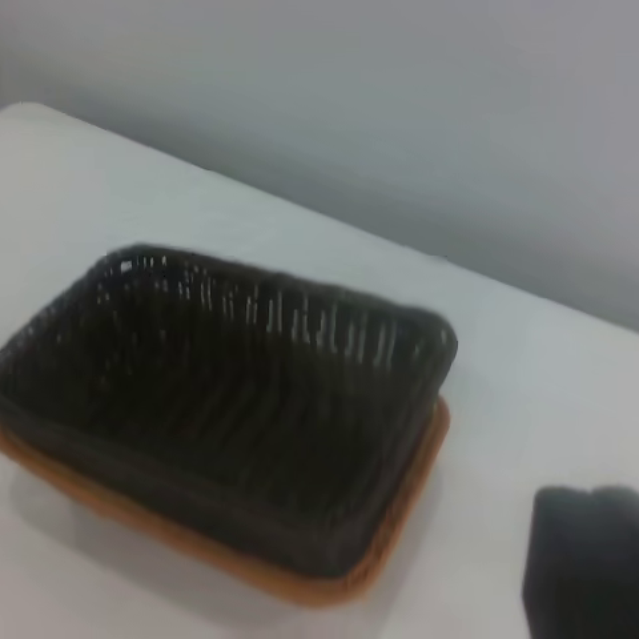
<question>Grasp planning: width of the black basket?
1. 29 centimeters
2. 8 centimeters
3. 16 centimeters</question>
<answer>1</answer>
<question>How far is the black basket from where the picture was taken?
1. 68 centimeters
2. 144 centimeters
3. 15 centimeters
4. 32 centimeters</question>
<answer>1</answer>
